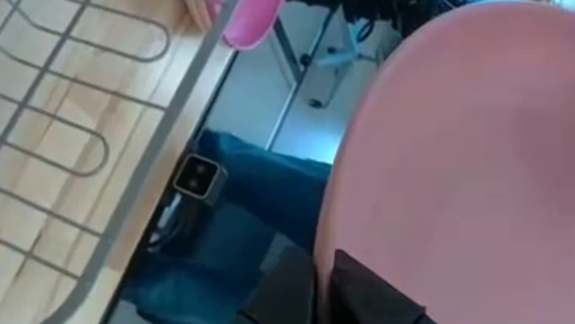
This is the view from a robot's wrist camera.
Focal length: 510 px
**Let me know the depth of point column 496, row 290.
(A) 6.1 inches (B) 3.6 inches**
(A)

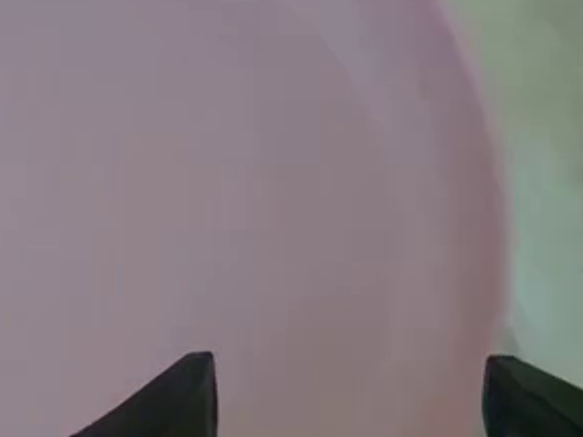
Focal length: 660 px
**Let me know the depth of point column 577, row 301.
(A) 6.8 inches (B) 9.9 inches**
(A)

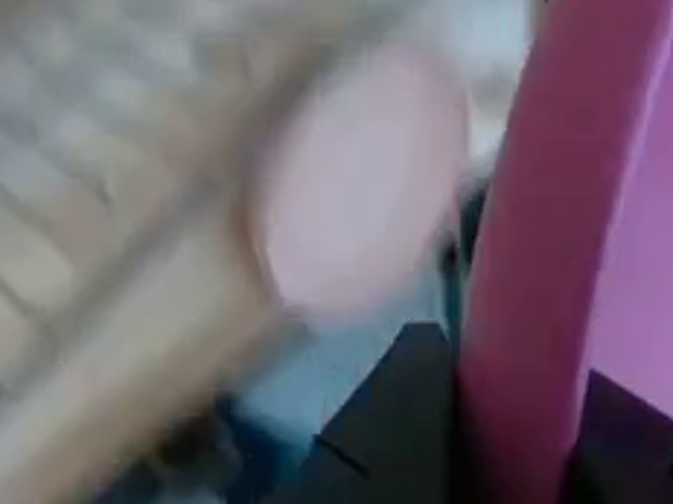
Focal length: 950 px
**Let me know the depth of point column 138, row 170.
(A) 10.8 inches (B) 39.2 inches (C) 74.8 inches (D) 20.6 inches**
(D)

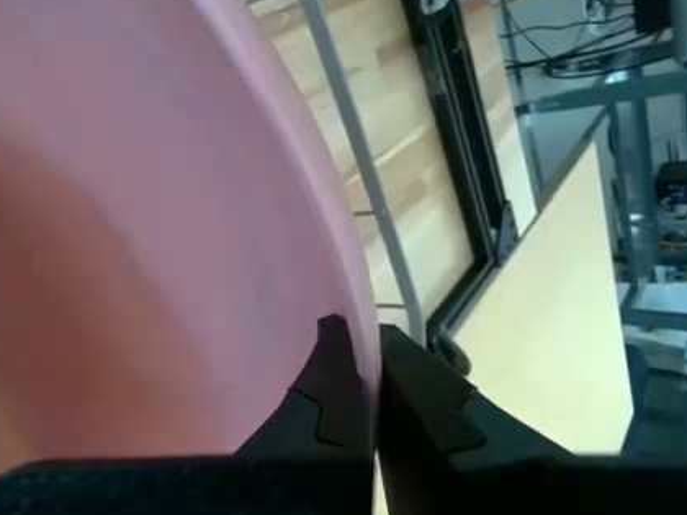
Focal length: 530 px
**Let me know the depth of point column 661, row 82.
(A) 162.2 inches (B) 115.6 inches (C) 58.7 inches (D) 82.4 inches**
(D)

